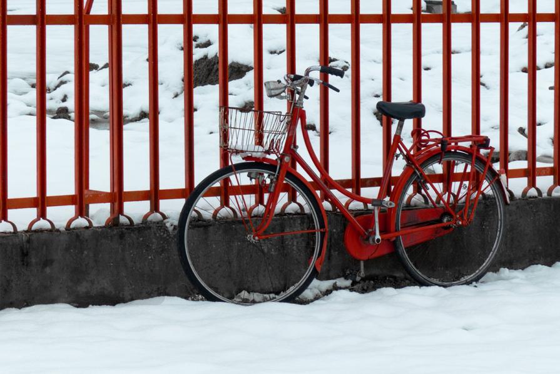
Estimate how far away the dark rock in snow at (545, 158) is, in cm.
1454.7
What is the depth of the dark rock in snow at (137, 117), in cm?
1631.2
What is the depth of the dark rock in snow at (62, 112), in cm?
1698.4
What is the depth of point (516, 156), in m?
14.828
